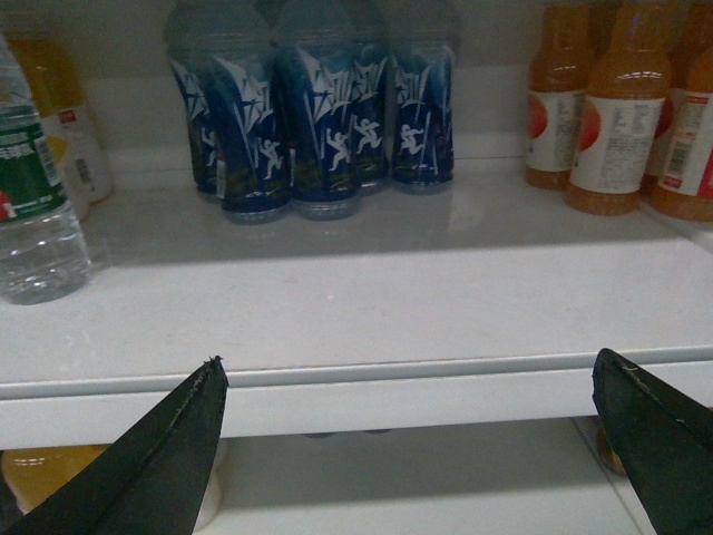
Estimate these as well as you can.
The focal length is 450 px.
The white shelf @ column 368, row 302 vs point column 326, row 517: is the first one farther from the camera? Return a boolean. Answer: False
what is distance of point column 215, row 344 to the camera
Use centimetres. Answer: 27.2 cm
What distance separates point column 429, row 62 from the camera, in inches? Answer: 16.2 in
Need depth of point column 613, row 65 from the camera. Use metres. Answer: 0.372 m
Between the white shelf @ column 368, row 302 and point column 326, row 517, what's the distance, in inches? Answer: 12.0 in
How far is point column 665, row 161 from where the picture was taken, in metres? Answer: 0.399 m
